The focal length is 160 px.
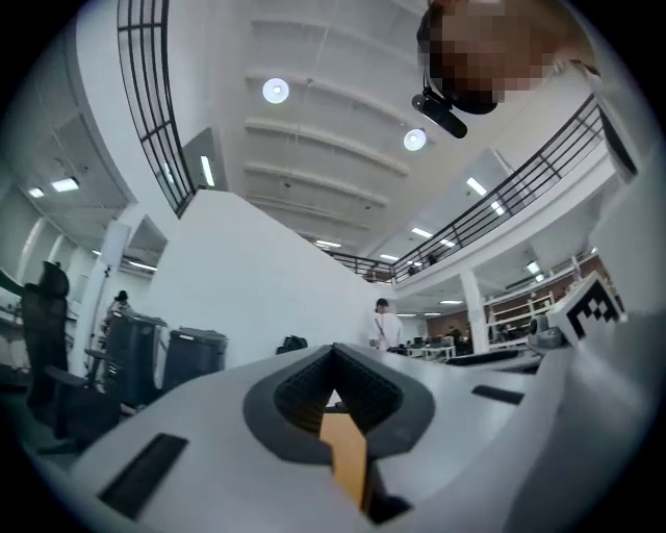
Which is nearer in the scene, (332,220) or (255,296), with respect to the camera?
(255,296)

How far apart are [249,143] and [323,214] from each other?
4.62 meters

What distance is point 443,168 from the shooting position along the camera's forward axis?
4522 millimetres

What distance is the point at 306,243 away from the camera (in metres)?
3.25

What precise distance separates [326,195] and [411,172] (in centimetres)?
395.8

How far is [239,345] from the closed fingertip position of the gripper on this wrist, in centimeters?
264.8

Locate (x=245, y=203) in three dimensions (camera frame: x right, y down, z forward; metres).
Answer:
(-1.955, -1.413, 3.026)

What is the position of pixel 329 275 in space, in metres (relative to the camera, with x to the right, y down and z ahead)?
(-0.097, 0.156, 3.161)

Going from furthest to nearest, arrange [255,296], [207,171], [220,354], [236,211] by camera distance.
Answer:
[207,171], [236,211], [255,296], [220,354]

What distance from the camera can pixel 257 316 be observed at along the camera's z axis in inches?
90.79

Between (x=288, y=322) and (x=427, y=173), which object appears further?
(x=427, y=173)

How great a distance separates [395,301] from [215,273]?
21.115ft

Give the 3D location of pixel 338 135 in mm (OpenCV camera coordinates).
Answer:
(162, -4639, 4535)

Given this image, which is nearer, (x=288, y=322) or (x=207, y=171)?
(x=288, y=322)

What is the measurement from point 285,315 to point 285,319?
5.2 centimetres

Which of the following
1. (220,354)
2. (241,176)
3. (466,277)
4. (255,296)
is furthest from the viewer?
(241,176)

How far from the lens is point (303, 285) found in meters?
2.85

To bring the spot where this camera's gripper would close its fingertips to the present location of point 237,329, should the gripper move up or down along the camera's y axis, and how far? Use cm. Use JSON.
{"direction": "down", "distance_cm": 90.3}

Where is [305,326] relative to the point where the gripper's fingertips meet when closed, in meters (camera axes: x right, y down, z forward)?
(-0.499, 0.954, 2.453)

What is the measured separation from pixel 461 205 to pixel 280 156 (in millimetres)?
8342

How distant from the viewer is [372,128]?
4.21 meters

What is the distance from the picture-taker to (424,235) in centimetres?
843.9

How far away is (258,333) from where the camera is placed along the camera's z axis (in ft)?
7.26

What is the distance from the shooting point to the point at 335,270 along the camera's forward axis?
3.28m

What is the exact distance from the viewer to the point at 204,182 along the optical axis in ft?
14.39

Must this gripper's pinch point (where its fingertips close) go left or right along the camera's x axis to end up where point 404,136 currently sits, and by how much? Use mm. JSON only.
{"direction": "right", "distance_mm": 2499}

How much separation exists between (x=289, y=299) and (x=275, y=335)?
2.163 ft
